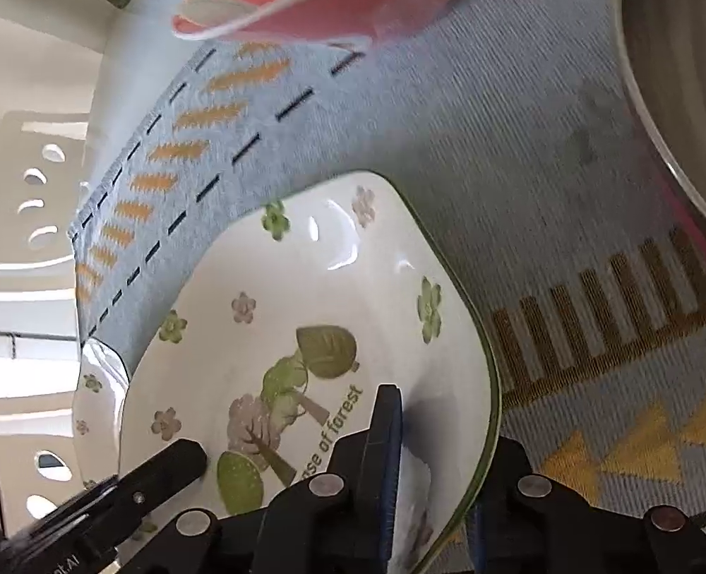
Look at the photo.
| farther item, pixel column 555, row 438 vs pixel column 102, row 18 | pixel column 102, row 18 |
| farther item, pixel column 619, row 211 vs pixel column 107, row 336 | pixel column 107, row 336 |
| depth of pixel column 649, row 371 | 103 millimeters |
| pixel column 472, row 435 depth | 91 millimeters |
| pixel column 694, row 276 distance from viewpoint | 97 millimeters |
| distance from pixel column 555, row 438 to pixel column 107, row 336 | 372 millimeters |
